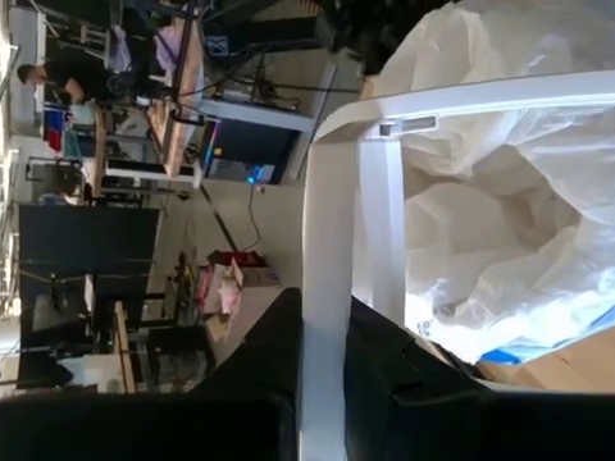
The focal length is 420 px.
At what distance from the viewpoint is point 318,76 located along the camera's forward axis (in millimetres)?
2490

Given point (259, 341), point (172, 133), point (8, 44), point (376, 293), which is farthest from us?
point (8, 44)

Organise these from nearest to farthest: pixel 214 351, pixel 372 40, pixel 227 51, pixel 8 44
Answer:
pixel 372 40
pixel 227 51
pixel 214 351
pixel 8 44

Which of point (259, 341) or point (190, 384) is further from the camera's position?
point (190, 384)

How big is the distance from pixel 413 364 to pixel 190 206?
476.0cm

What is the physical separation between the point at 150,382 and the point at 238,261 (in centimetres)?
167.2

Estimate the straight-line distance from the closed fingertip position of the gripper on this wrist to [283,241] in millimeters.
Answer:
2750

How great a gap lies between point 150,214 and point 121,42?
10.132 feet

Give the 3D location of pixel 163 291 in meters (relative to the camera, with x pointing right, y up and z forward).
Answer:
(-1.804, -0.761, 5.065)

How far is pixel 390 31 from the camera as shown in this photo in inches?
17.18

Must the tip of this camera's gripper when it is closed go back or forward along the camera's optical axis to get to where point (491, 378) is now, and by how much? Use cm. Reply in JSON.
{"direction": "forward", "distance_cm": 49.2}

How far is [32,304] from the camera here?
4.358m

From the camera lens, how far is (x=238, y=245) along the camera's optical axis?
347.2cm

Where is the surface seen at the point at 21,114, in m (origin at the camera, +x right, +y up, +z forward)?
(-3.426, 1.389, 4.706)

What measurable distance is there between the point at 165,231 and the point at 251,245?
241.3 cm

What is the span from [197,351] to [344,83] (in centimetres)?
286.4

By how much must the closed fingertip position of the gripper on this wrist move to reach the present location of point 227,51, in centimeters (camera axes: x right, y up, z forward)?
(-12.7, 29.8, 52.8)

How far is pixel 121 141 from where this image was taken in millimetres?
3673

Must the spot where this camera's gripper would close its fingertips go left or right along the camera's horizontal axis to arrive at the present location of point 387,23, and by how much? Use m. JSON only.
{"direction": "right", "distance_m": 0.080}

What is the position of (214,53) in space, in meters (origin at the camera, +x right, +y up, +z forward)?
(-0.148, 0.281, 0.649)

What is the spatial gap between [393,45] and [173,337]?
393.9 cm

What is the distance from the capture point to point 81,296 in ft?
14.724

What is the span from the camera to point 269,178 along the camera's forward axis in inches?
114.59

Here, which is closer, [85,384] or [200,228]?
[85,384]

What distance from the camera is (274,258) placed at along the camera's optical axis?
2.950m

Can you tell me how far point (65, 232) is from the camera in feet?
15.094
